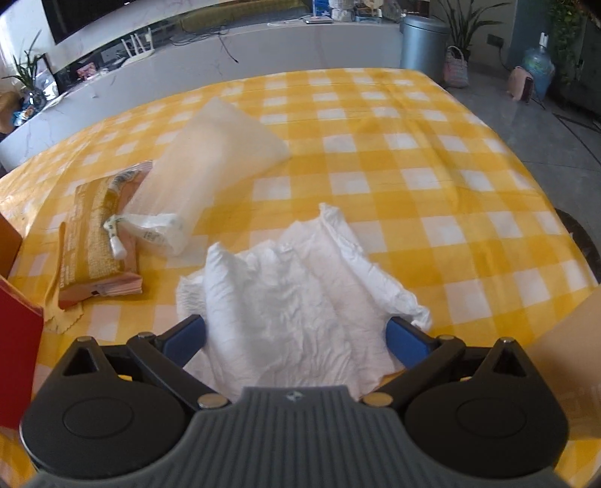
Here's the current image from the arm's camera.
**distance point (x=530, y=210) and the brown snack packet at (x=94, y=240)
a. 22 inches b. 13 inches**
b

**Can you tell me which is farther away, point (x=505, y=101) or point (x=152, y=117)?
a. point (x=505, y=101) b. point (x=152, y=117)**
a

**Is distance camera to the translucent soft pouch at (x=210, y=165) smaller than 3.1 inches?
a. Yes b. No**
b

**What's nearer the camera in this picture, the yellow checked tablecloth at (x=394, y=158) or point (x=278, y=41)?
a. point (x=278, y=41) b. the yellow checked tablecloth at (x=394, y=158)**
b

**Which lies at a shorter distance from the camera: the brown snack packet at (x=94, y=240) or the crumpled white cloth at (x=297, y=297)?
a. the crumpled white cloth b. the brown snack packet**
a

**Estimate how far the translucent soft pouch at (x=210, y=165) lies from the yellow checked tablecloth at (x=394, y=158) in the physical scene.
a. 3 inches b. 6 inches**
b

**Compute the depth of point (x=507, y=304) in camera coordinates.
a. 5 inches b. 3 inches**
a

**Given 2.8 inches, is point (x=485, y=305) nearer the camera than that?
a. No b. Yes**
a

